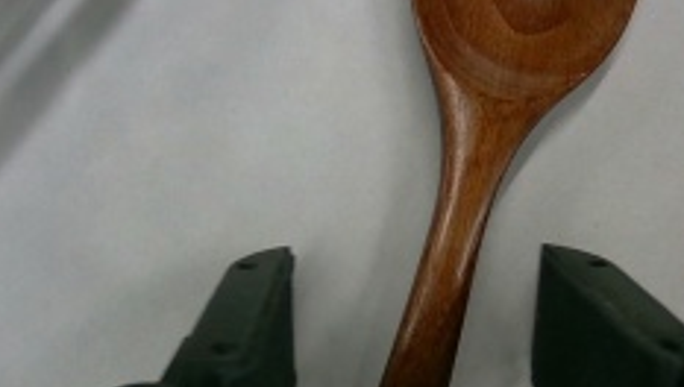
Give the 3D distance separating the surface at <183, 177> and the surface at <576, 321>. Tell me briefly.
That's roughly 0.071m.

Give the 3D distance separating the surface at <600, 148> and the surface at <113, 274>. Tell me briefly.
That's roughly 0.091m.

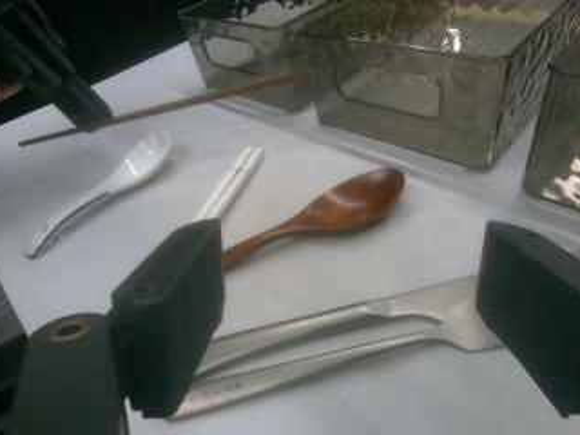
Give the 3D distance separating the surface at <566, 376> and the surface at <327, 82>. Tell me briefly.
That's roughly 0.266m.

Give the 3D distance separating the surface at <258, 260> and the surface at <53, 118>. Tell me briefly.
That's roughly 0.359m.

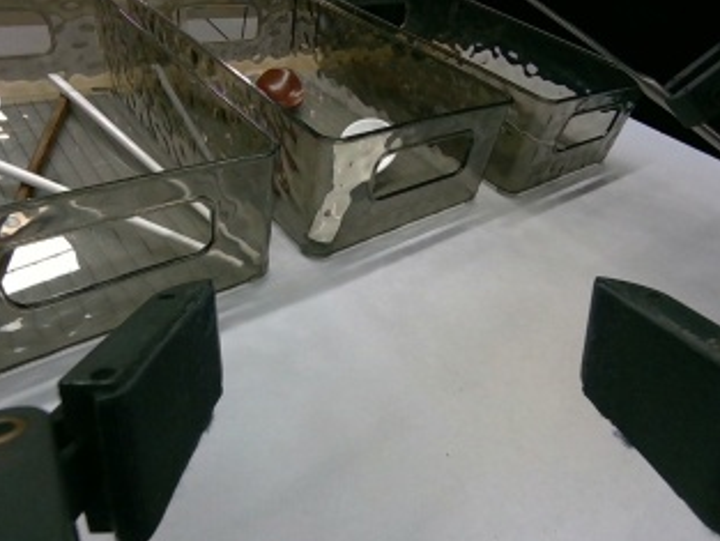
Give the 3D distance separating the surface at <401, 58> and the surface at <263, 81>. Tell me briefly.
That's roughly 0.117m.

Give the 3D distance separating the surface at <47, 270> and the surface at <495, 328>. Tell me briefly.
That's roughly 0.231m.

